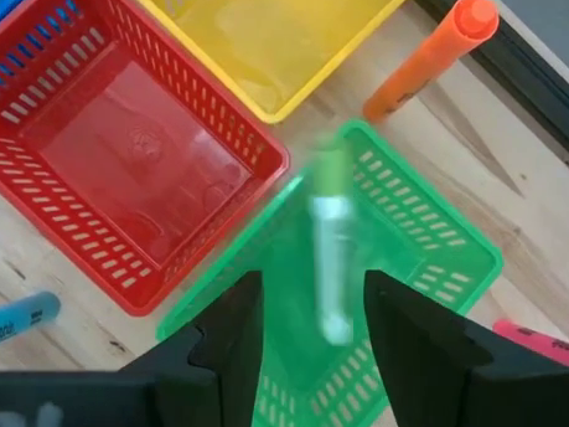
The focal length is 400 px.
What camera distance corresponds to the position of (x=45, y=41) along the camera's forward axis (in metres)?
0.215

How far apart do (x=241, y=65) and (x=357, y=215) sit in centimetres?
12.3

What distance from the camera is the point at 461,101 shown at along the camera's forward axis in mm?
276

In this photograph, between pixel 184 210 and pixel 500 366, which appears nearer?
pixel 500 366

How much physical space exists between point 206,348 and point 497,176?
26.9 cm

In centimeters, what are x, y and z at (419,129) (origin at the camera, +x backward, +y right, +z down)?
(-27.2, 9.1, -5.6)

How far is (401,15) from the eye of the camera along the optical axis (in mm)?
274

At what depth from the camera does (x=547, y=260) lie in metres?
0.278

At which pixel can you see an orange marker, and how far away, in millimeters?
[423, 63], 184 millimeters

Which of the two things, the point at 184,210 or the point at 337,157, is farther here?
the point at 184,210

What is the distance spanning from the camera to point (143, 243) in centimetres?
24.9

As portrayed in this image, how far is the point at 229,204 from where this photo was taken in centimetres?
25.4

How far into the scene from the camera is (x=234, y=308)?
81 millimetres

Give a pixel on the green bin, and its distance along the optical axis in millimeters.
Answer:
(423,255), 263 millimeters

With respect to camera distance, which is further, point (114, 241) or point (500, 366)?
point (114, 241)

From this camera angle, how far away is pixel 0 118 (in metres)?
0.226

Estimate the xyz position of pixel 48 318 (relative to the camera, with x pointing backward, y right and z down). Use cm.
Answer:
(-23.5, -14.1, 6.3)

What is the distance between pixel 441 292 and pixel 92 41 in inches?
10.17

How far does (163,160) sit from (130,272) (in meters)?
0.074
